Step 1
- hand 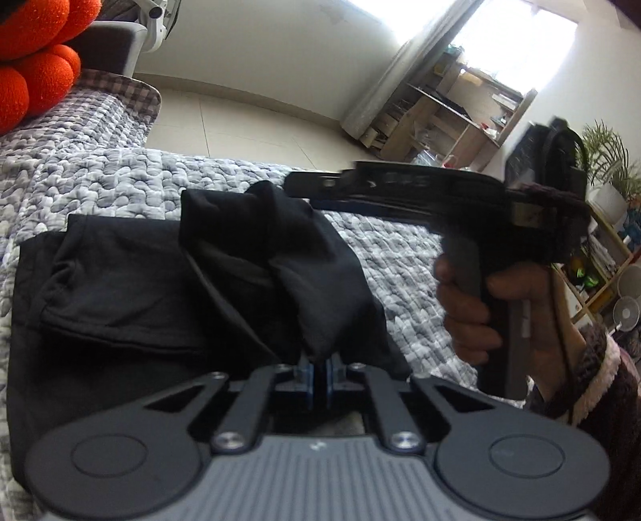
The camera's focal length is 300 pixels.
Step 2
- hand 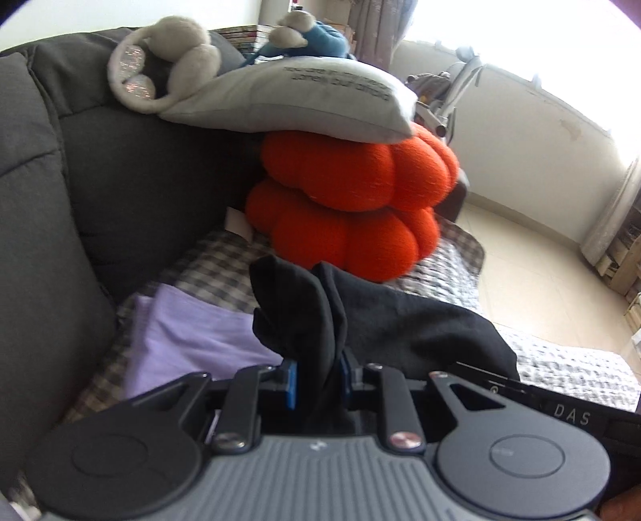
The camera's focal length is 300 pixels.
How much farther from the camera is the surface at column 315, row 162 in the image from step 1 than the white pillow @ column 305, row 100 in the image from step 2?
4.3 ft
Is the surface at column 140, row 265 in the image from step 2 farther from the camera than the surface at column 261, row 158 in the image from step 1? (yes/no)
No
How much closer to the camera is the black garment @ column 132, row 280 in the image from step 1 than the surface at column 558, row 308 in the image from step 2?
3.5 ft
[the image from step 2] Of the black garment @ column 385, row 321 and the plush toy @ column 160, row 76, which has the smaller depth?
The black garment
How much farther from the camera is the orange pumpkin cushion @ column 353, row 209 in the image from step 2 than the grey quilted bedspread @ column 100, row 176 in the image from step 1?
0.7 ft
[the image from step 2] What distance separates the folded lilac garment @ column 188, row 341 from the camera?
Roughly 0.9 ft
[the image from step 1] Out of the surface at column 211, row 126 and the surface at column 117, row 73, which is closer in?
The surface at column 117, row 73
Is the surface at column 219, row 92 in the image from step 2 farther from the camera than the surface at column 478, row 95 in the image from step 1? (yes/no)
No
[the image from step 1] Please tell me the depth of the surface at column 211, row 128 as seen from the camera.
Roughly 4.5 ft
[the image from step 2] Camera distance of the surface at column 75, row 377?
Roughly 0.8 ft
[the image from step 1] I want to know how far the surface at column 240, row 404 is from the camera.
Roughly 0.2 ft
